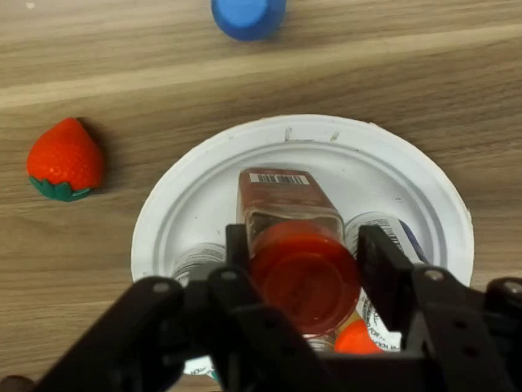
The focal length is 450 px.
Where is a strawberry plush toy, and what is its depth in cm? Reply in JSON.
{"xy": [65, 158], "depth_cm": 25.2}
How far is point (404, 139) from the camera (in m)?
0.270
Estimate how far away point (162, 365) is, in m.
0.116
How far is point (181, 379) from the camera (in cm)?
36.8
